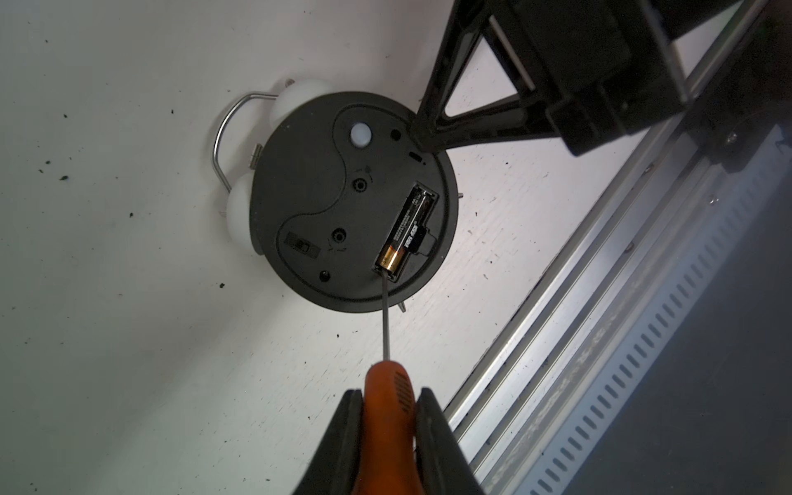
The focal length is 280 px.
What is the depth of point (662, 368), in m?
0.255
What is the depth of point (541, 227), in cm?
22.7
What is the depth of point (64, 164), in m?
0.174
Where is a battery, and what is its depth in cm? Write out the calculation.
Position in the image: (405, 229)
Opposite edges: (387, 275), (430, 189)
Apparent size = √((430 - 387)² + (275 - 189)²) = 96 px
Real size ≈ 5.1 cm
Distance = focal length · real size / apparent size = 280 · 5.1 / 96 = 14.9 cm
